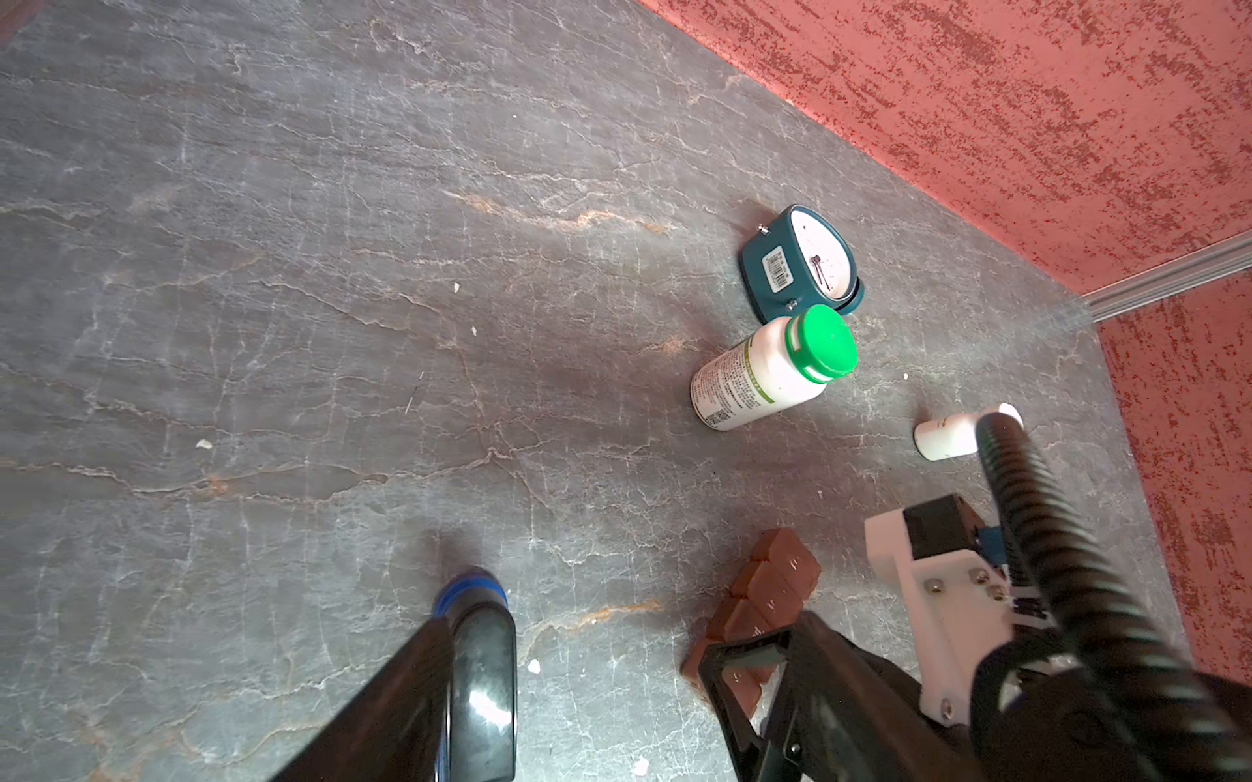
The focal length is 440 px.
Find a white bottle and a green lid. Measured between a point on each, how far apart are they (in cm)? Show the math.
White bottle: at (776, 370), depth ~ 25.6 cm
Green lid: at (819, 335), depth ~ 24.3 cm
Gap in the image plane ~ 2.6 cm
Depth gap = 25.6 - 24.3 = 1.3 cm
Distance = sqrt(gap in the image plane**2 + depth gap**2) = sqrt(2.6**2 + 1.3**2) = 2.9 cm
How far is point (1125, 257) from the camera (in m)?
0.65
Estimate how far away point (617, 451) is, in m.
0.29
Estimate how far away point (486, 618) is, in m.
0.18
